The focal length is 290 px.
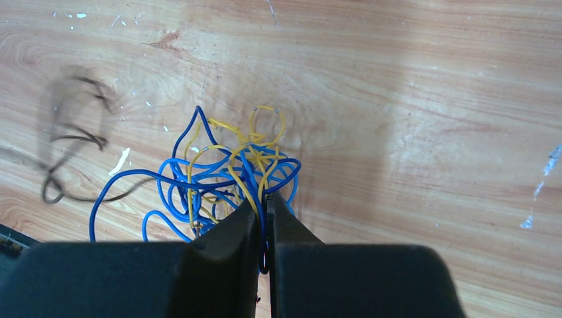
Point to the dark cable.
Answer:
[75, 138]

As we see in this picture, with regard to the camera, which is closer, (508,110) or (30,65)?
(508,110)

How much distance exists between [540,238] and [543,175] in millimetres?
31

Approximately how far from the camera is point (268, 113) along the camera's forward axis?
0.169m

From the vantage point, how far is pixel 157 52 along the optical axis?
185 millimetres

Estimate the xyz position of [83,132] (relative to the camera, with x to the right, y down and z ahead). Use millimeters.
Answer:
(-154, -20, 224)

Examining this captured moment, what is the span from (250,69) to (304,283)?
0.151 metres

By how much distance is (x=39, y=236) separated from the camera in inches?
10.88

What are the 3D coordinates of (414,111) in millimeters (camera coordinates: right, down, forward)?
(68, -23, 142)

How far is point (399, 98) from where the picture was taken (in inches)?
5.65

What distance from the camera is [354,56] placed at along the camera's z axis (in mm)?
146

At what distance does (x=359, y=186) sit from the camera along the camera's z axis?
16.0 centimetres

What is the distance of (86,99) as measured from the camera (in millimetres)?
215

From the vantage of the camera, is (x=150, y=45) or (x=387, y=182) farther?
(x=150, y=45)

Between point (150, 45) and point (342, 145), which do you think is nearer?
point (342, 145)

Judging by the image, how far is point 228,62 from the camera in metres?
0.170

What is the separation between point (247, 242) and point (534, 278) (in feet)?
0.507

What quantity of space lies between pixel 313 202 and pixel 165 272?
14.5 cm
